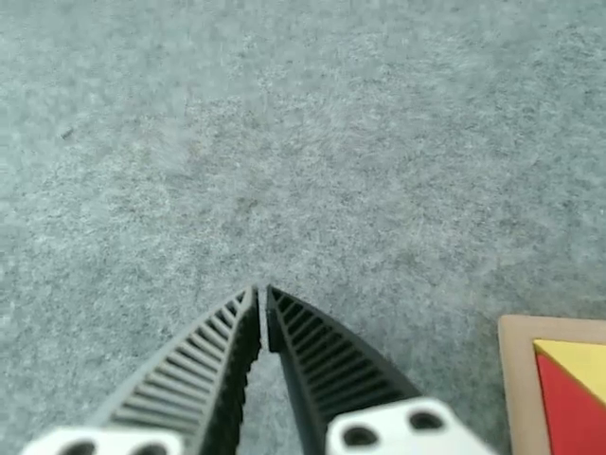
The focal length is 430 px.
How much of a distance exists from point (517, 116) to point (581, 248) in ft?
0.28

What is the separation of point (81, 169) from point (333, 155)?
0.15 m

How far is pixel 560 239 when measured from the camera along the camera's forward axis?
0.20 metres

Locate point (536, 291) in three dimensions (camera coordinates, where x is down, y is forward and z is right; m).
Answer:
(0.027, 0.185, 0.101)

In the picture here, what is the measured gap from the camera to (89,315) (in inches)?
7.94

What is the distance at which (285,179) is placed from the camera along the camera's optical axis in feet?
0.76

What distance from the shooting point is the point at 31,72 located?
1.008ft

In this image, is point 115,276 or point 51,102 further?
point 51,102

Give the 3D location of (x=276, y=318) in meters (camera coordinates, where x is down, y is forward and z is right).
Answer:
(0.024, 0.116, -0.007)

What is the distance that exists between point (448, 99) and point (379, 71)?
4.8 cm

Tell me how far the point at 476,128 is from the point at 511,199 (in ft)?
0.16

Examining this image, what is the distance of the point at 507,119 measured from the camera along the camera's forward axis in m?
0.24

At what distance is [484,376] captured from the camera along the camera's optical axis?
0.17 meters

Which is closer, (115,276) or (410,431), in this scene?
(410,431)

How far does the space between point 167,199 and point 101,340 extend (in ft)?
0.26

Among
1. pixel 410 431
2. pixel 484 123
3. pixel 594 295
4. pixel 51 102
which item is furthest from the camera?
pixel 51 102

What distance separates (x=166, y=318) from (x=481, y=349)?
0.14 m

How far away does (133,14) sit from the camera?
334 millimetres

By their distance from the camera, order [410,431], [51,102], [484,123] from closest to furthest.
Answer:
[410,431] → [484,123] → [51,102]

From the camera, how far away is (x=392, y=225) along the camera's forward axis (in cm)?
21.1

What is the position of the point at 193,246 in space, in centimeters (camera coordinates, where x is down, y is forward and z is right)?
(0.9, 21.5, -5.5)

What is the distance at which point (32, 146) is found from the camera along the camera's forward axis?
266mm

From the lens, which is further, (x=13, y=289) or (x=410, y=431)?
(x=13, y=289)
